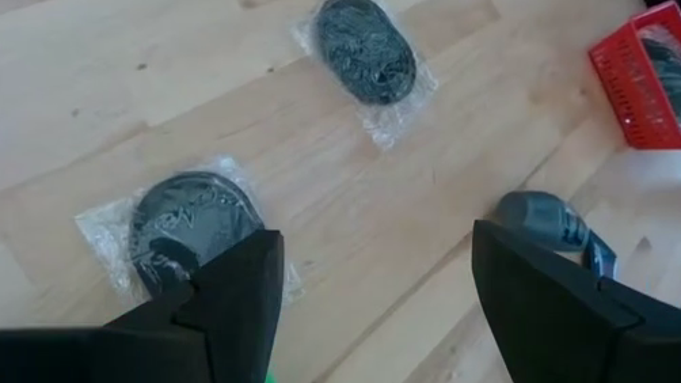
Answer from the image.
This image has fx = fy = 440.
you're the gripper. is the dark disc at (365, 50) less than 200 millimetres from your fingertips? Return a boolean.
False
